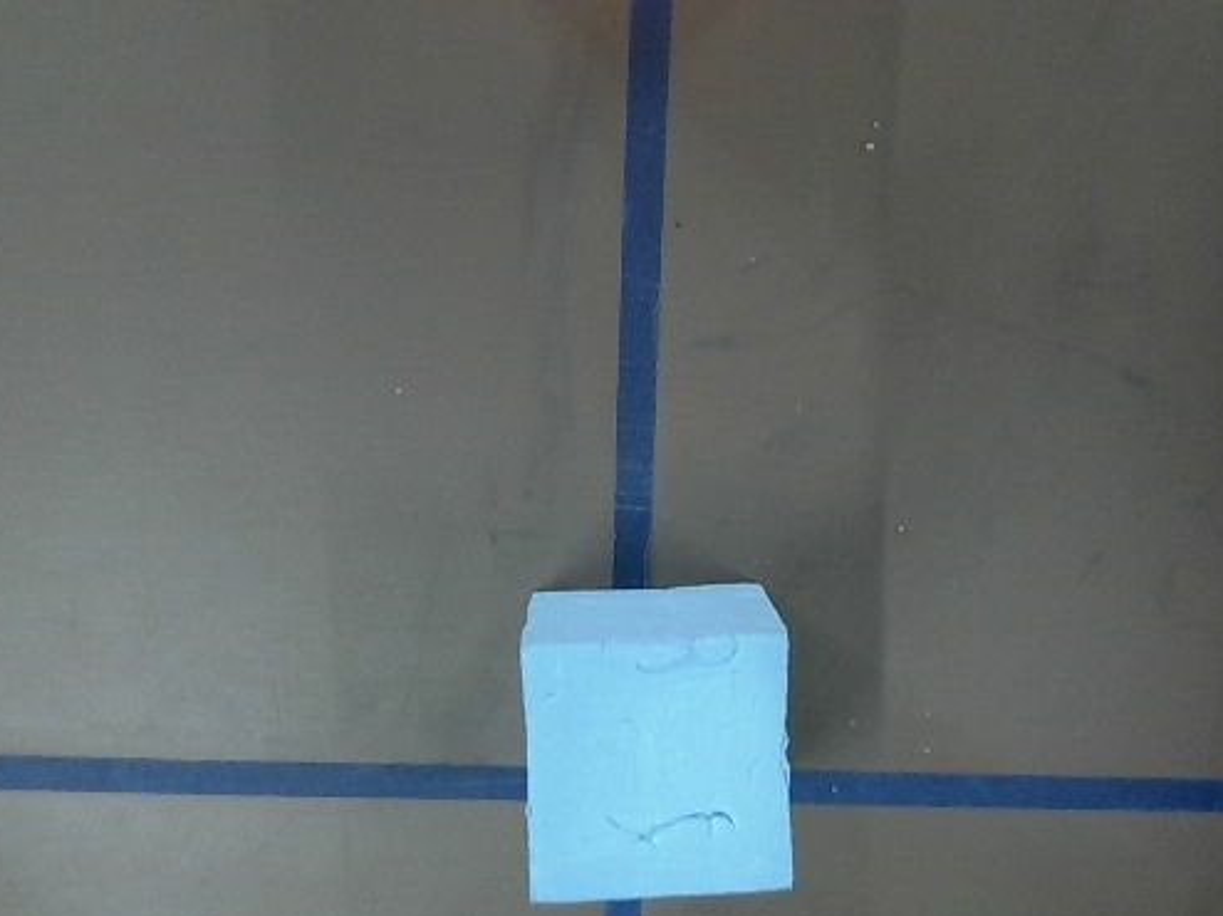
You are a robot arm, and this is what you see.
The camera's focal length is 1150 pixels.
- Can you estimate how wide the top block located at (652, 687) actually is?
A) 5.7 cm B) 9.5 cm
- A
